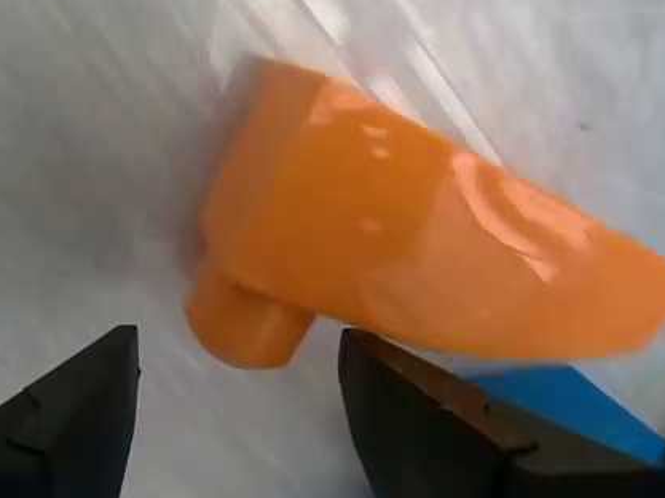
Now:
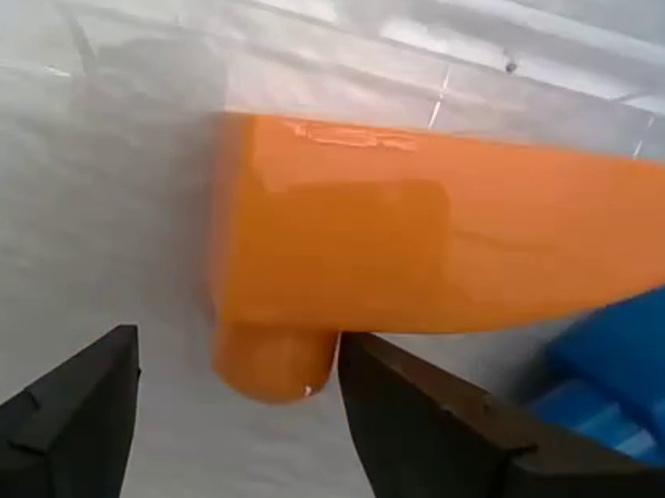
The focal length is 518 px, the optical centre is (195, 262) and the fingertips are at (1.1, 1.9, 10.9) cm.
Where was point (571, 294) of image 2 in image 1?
[543, 341]
